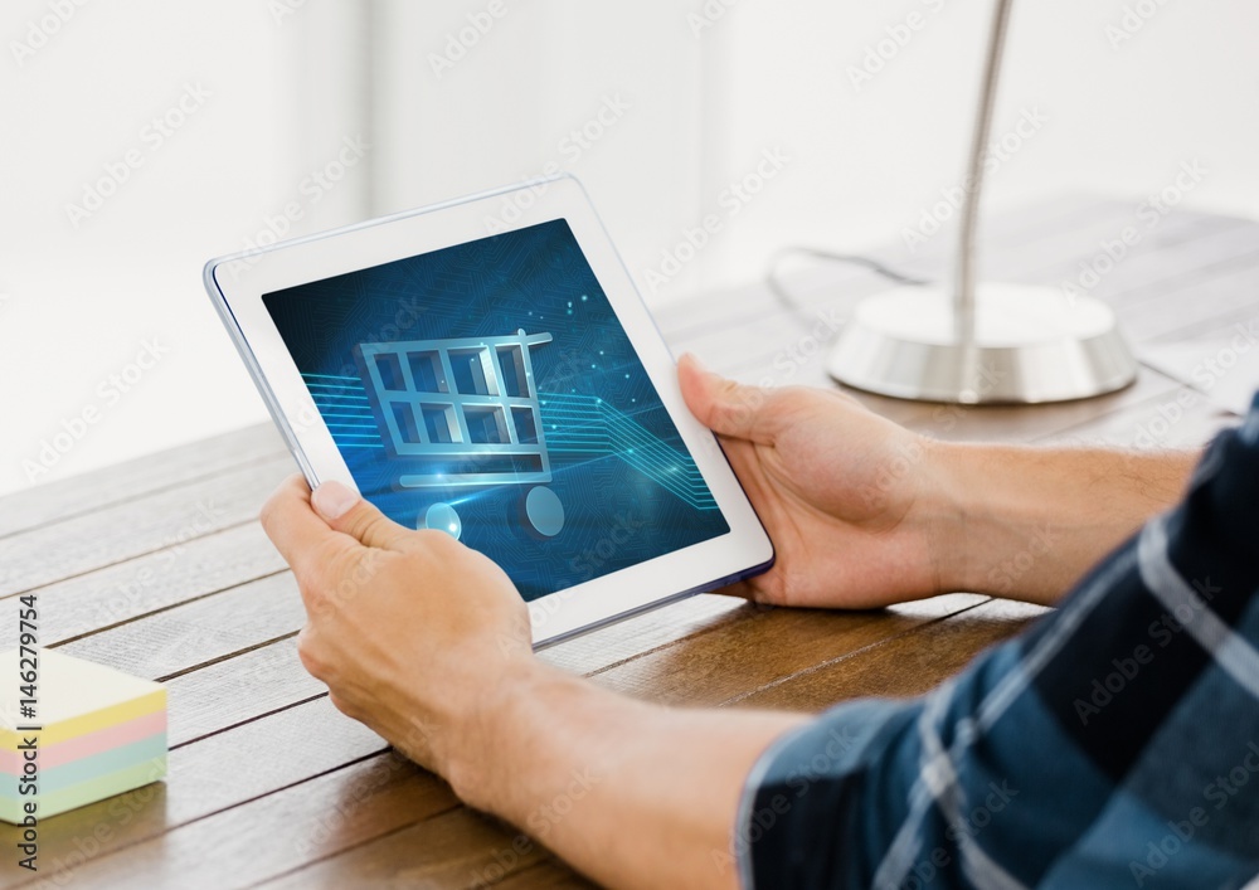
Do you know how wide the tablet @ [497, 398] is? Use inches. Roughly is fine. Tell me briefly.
I'd say 7 in.
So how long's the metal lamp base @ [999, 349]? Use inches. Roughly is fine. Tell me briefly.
It comes to about 7 in.
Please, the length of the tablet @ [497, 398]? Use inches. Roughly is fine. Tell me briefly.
Maybe 10 in.
